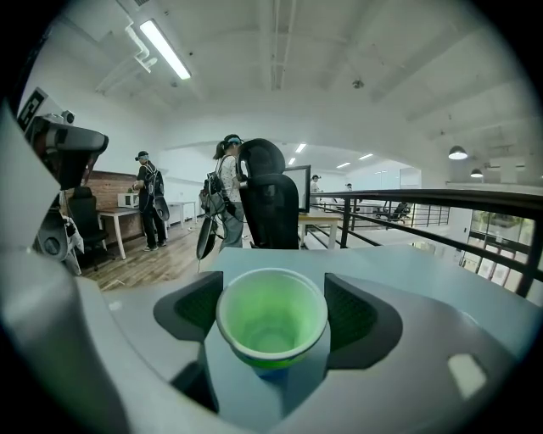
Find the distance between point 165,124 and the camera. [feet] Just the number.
7.8
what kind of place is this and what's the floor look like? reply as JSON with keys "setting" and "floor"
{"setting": "open office or workspace", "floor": "wood-look planks"}
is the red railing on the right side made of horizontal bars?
The railing on the right does have horizontal bars, but it's black, not red.
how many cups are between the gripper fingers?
just one
